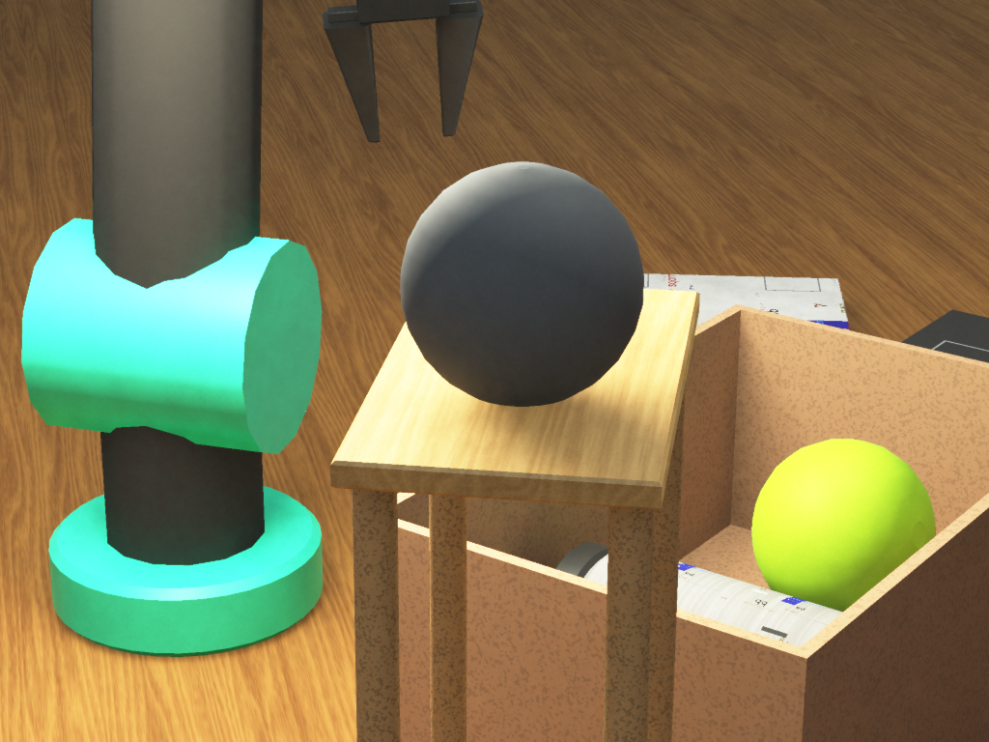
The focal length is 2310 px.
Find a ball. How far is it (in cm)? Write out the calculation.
Position in the image: (522, 284)
Edges: (522, 162), (522, 406)
Span in pixels = 406 - 162 = 244 px
Actual span ≈ 6.5 cm
Depth = focal length * actual span / span in pixels = 2310 * 6.5 / 244 = 61.5 cm
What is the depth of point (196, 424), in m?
1.024
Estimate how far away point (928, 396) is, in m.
1.090
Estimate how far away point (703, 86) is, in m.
2.000
